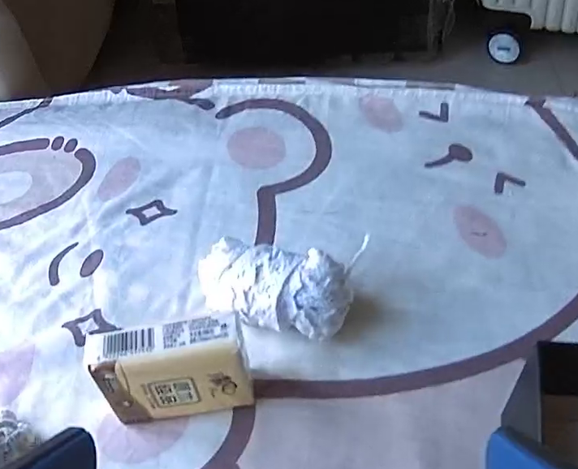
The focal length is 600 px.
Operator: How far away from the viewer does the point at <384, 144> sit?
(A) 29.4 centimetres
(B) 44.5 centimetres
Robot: (B) 44.5 centimetres
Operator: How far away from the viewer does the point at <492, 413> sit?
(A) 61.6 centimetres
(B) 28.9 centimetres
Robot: (B) 28.9 centimetres
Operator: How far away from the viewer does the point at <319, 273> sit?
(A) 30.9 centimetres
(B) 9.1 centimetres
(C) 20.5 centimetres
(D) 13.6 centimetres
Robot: (A) 30.9 centimetres
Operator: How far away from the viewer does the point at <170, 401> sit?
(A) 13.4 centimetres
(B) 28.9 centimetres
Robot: (B) 28.9 centimetres
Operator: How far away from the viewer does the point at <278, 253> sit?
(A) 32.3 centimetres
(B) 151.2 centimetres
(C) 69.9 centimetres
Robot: (A) 32.3 centimetres
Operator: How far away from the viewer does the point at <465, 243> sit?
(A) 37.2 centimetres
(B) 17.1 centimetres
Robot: (A) 37.2 centimetres
